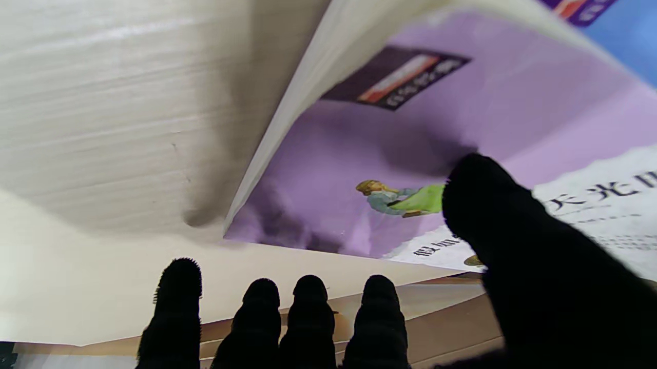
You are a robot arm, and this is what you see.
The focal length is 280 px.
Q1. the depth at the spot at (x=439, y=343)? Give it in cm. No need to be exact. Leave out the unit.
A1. 46

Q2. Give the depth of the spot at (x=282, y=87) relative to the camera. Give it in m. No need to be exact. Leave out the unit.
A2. 0.09

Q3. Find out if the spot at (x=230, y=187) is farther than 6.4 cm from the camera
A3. yes

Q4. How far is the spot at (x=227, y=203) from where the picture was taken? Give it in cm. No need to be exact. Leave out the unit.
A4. 15

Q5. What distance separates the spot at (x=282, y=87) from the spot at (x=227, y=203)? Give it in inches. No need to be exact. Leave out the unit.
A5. 3

